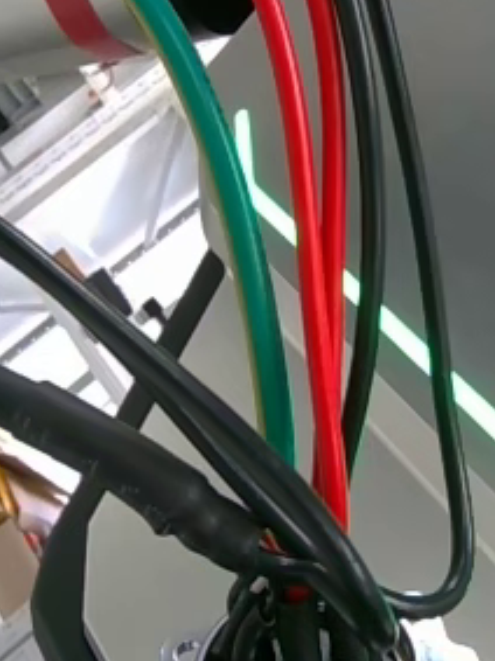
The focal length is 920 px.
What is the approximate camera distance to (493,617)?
157 mm

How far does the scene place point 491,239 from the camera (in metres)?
0.170

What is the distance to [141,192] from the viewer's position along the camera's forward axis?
344.8 cm

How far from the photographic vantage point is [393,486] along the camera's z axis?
18.3 cm

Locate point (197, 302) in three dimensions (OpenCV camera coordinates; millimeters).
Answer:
(-12, -7, 235)

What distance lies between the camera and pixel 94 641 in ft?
0.745

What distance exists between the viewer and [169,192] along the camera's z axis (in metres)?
3.556

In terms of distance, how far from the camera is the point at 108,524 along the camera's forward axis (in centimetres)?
23.5

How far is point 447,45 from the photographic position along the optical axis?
0.193 meters

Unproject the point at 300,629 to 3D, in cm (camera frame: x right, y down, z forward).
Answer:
(0.6, 3.2, 9.9)

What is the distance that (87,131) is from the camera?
2987 mm
